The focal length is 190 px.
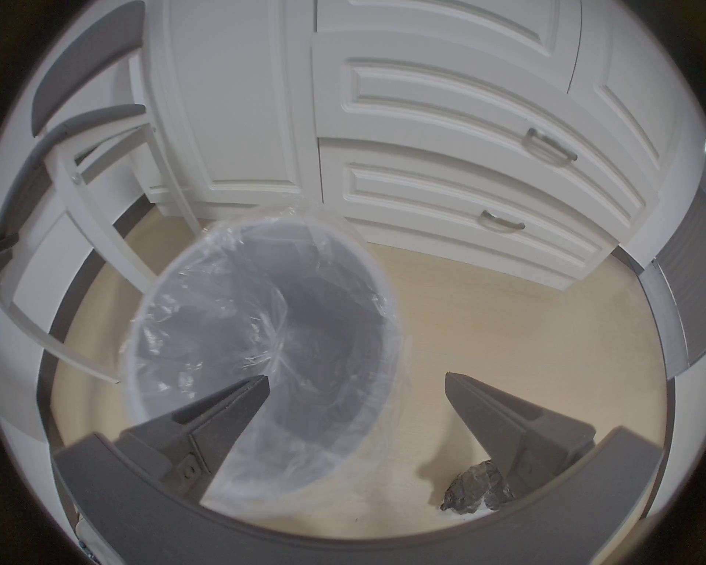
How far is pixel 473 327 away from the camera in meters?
0.376

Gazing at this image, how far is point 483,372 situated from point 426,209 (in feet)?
1.173

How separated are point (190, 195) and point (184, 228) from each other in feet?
0.490

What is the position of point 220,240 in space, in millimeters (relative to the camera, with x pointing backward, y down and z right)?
(-161, -42, -130)

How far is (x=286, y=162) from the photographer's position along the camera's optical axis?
348mm

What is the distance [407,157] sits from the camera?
0.296 meters

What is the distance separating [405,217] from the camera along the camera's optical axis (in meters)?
0.404

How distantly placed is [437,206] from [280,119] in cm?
35.5

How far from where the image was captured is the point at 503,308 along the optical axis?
403 millimetres

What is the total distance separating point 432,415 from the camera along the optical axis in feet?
0.914

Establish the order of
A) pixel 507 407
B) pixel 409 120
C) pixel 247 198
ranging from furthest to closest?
pixel 247 198, pixel 409 120, pixel 507 407

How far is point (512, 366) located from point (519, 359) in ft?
0.098

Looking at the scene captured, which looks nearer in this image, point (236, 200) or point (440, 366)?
point (440, 366)

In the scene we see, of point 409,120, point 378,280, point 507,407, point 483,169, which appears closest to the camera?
point 507,407

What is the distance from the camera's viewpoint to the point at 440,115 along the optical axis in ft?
0.706

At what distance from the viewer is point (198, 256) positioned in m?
0.155

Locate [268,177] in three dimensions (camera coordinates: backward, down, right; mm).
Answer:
(-386, -245, -197)

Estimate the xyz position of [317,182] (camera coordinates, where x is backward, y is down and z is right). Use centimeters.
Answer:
(-37.9, -21.5, -7.7)

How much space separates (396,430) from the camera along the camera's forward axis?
0.266 m

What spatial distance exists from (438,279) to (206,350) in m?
0.470

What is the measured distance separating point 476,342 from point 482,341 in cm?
1.7

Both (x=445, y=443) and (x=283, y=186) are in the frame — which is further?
(x=283, y=186)

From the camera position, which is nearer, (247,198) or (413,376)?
(413,376)
